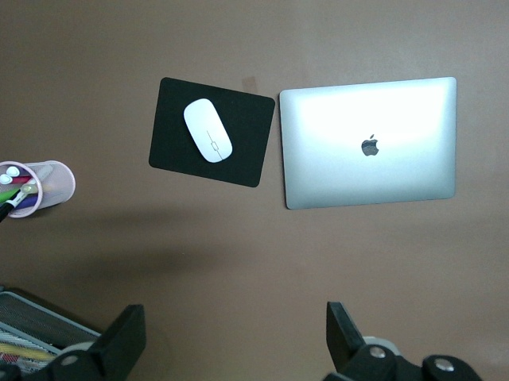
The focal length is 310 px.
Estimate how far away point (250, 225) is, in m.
0.57
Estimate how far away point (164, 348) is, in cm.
61.8
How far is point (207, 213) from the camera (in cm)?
57.3
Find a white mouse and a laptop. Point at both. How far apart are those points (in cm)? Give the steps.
White mouse: at (205, 127), depth ~ 52.7 cm
Laptop: at (370, 143), depth ~ 53.8 cm
Offset in the image plane ~ 28.7 cm
Depth offset = 53.8 - 52.7 = 1.1 cm
Distance = sqrt(offset in the image plane**2 + depth offset**2) = sqrt(28.7**2 + 1.1**2) = 28.7 cm
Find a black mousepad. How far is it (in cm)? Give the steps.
Location: (244, 113)
Opposite edges: (154, 121), (266, 143)
Size in the image = sqrt((266 - 154)**2 + (143 - 121)**2) = 114 px
True size ~ 20.5 cm
Depth = focal length * true size / size in the image = 310 * 20.5 / 114 = 55.7 cm
